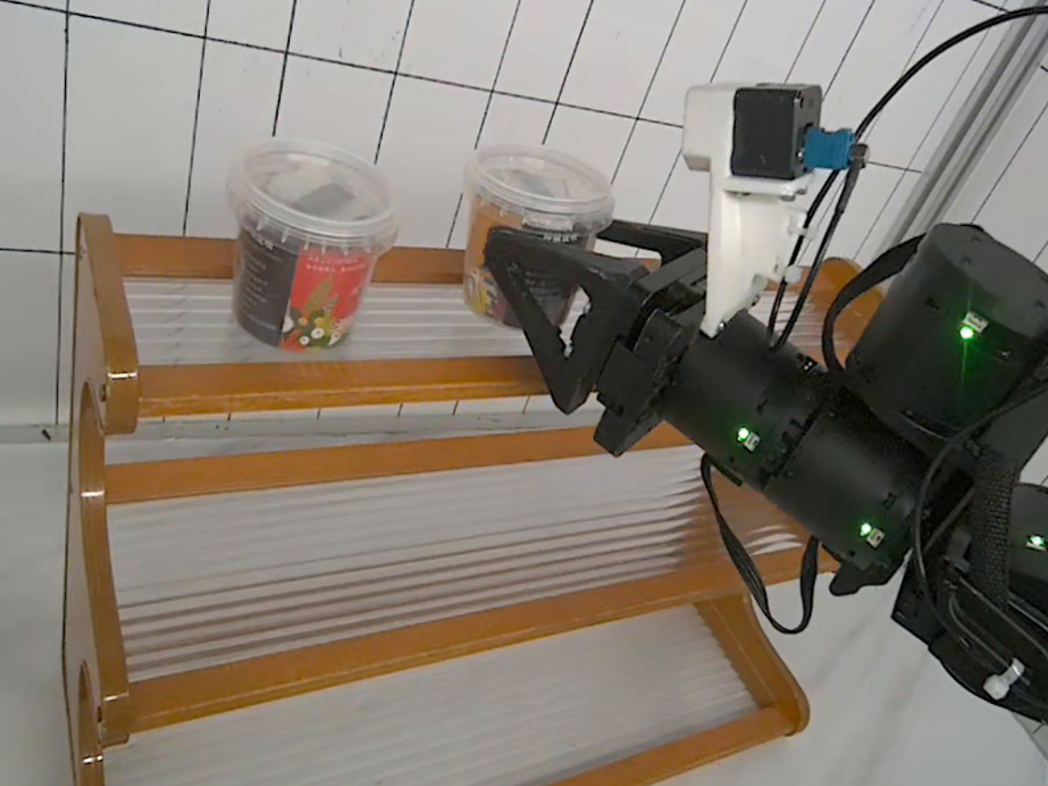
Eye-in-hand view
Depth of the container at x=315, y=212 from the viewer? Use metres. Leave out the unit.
0.349
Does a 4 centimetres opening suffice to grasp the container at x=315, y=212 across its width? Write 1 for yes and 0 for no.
0
